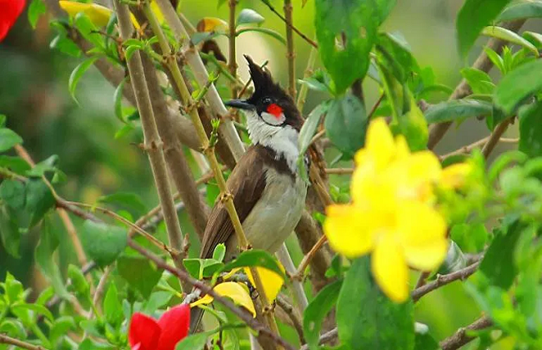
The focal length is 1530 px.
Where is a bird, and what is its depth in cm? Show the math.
Location: (261, 173)
Edges: (193, 328), (278, 85)
Apparent size = √((278 − 193)² + (328 − 85)²) = 257 px
True size ≈ 16.5 cm
Depth = focal length × true size / apparent size = 1530 × 16.5 / 257 = 98.2 cm
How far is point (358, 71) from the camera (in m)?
0.579
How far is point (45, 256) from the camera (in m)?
0.717
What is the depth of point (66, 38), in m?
0.859
